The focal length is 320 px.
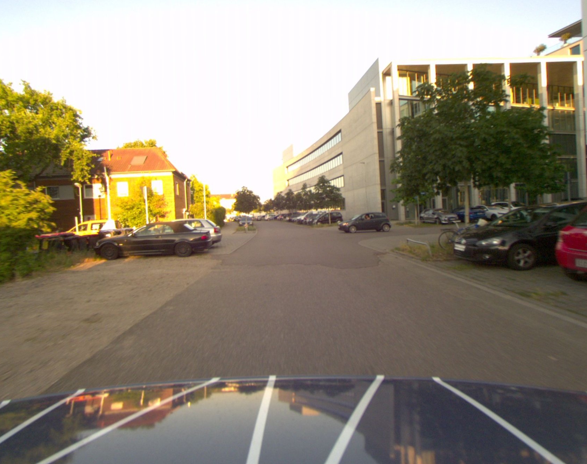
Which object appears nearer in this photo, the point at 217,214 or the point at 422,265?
the point at 422,265

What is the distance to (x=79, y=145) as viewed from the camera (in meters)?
24.5

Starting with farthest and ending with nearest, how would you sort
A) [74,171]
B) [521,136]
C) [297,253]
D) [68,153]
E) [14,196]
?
1. [74,171]
2. [68,153]
3. [297,253]
4. [521,136]
5. [14,196]

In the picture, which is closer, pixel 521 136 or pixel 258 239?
pixel 521 136

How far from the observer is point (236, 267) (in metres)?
10.0

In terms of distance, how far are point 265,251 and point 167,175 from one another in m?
19.3

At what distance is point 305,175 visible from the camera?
70940 mm

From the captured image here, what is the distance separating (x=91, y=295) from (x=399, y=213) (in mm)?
34558

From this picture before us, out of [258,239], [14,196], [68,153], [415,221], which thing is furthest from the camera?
[415,221]

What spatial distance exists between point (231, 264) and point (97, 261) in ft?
17.8

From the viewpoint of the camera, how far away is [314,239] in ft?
66.8

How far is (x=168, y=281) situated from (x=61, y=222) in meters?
26.4

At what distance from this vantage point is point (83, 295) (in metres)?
7.09

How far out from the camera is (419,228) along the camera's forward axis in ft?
90.8

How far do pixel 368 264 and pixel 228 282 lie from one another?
451 cm

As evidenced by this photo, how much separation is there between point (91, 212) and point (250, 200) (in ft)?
50.1

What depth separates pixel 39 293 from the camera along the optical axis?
737 cm

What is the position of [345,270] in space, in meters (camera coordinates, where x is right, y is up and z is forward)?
(1.46, -1.08, 9.35)

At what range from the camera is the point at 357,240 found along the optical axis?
64.6 ft

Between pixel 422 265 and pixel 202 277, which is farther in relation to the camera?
pixel 422 265

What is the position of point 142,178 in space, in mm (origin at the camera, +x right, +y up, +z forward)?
(-14089, 5033, 28573)

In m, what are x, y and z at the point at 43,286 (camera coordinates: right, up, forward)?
(-6.68, -1.44, 8.12)

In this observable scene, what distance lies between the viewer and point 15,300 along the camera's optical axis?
6.80 meters
